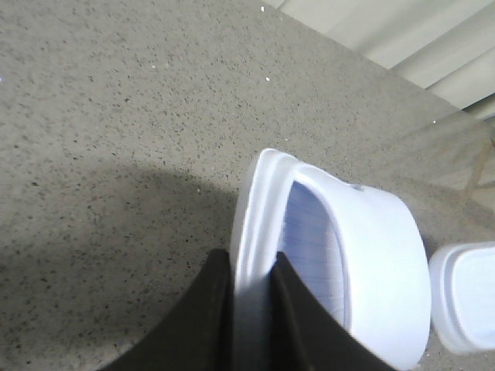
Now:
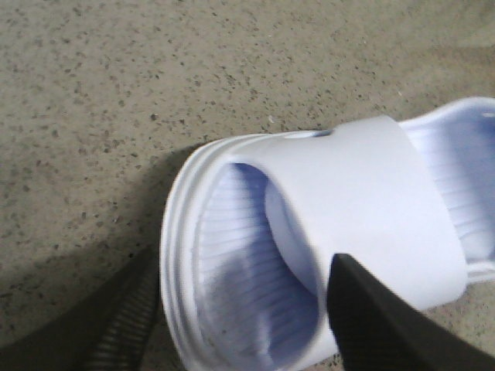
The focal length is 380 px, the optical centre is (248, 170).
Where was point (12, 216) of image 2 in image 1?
[136, 199]
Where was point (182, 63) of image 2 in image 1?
[234, 143]
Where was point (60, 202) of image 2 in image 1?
[159, 199]
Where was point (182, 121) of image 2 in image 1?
[227, 176]
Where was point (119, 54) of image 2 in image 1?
[203, 129]
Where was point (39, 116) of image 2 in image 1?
[159, 151]
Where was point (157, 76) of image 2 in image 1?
[219, 147]
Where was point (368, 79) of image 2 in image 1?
hidden
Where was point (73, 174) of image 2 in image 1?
[168, 187]
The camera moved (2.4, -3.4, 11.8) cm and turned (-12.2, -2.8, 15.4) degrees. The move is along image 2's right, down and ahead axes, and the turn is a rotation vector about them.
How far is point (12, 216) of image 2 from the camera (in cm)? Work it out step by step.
Same point in image 1: (136, 199)
Lens distortion: small
With the camera's turn undone = (136, 199) rotated by (12.2, 2.8, -15.4) degrees = (157, 145)
Disparity in x = 157 − 12 = 145 px
Pixels from centre = 157 − 248 = -91 px
Depth = (focal length × move right − pixels from centre × move ahead) / disparity = (380 × 2.4 − (-91) × 11.8) / 145 = (912 − (-1073.8)) / 145 = 1985.8 / 145 = 13.7 cm
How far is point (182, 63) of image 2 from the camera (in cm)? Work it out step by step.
Same point in image 1: (234, 143)
Lens distortion: small
With the camera's turn undone = (234, 143) rotated by (12.2, 2.8, -15.4) degrees = (234, 63)
Disparity in x = 234 − 182 = 52 px
Pixels from centre = 234 − 248 = -14 px
Depth = (focal length × move right − pixels from centre × move ahead) / disparity = (380 × 2.4 − (-14) × 11.8) / 52 = (912 − (-165.2)) / 52 = 1077.2 / 52 = 20.7 cm
